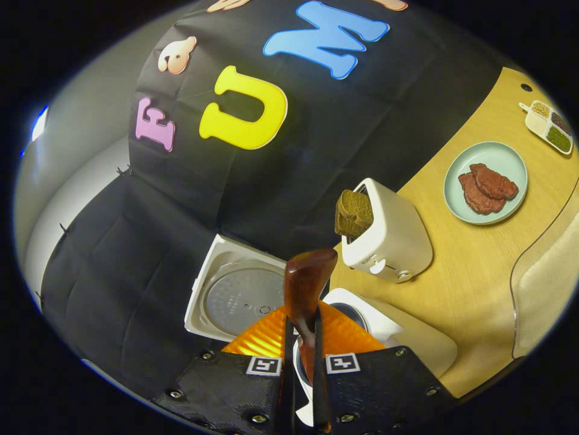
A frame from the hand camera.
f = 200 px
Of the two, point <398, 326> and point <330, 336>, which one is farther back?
Point <398, 326>
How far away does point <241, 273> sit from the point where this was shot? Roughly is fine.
Roughly 30 centimeters
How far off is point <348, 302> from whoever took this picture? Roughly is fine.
Roughly 29 centimeters
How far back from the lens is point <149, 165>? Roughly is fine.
Roughly 76 centimeters
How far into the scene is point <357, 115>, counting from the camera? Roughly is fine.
Roughly 46 centimeters
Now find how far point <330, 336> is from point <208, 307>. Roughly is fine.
Roughly 28 centimeters
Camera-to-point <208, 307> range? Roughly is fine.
Roughly 29 centimeters
